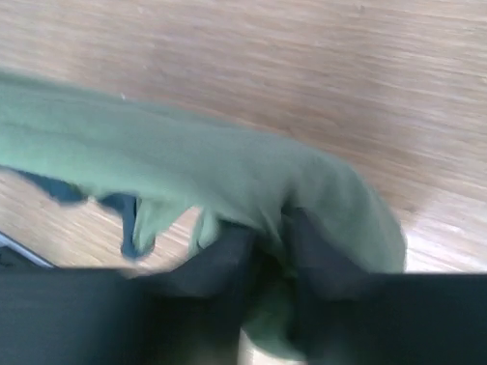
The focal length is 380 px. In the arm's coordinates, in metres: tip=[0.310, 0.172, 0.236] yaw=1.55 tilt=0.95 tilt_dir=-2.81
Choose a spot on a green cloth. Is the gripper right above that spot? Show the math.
Green cloth: pixel (161, 155)
Going straight down, the gripper lands at: (379, 183)
Error right in the image ≈ -0.036 m
Error up in the image ≈ 0.020 m
Image right, in the arm's axes = (cos(yaw), sin(yaw)) = (cos(1.55), sin(1.55)) = (0.021, 1.000)
Image up, in the arm's axes = (-sin(yaw), cos(yaw)) = (-1.000, 0.021)
Move = error right · image right + error up · image up = -0.036 · (0.021, 1.000) + 0.020 · (-1.000, 0.021) = (-0.021, -0.036) m
Target = tip + move = (0.310, 0.172) + (-0.021, -0.036) = (0.289, 0.136) m
Length of the move = √((-0.021)² + (-0.036)²) = 0.042 m
Lined up (within 0.02 m)? 0.042 ≥ 0.02, so no
